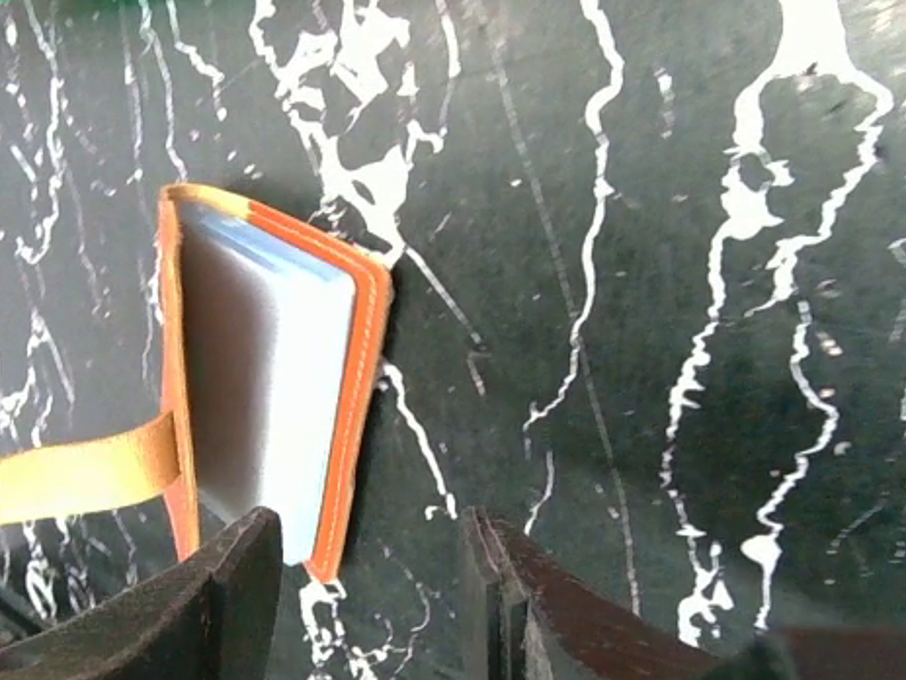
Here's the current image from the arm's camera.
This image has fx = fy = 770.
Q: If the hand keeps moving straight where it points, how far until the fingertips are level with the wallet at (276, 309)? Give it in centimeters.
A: 7.1 cm along the approach axis.
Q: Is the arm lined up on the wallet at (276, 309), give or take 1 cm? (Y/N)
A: N
